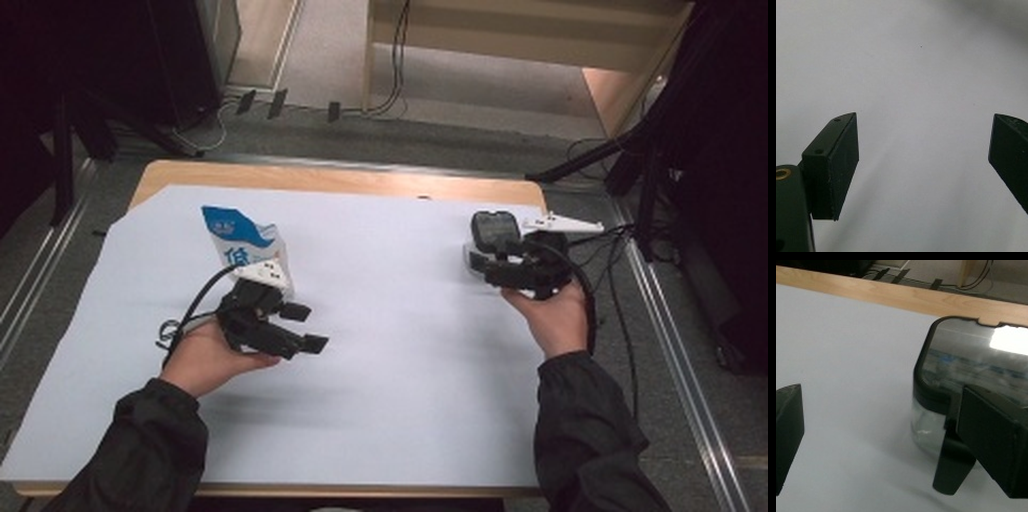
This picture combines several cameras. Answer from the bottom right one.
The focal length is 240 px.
pixel x=977, y=282 minus pixel x=905, y=296 depth - 1.295 m
depth reading for the glossy black lid @ x=982, y=372 - 0.149 m
nearest pick (pixel x=822, y=360, pixel x=1001, y=491) - Pixel x=1001, y=491
pixel x=865, y=352 z distance from camera - 0.283 m
estimated depth of pixel x=908, y=489 - 0.191 m
pixel x=856, y=491 observed depth - 0.189 m
